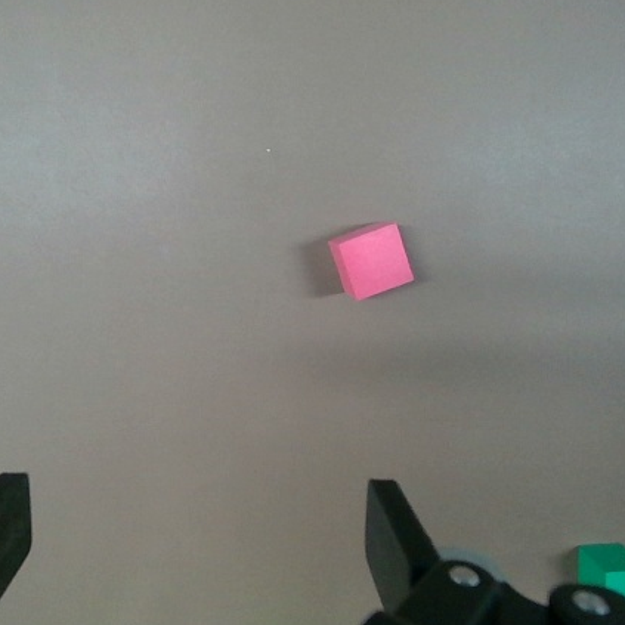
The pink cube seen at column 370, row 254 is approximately 6.5 centimetres in width.
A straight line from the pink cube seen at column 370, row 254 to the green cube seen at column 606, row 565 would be 44.5 centimetres long.
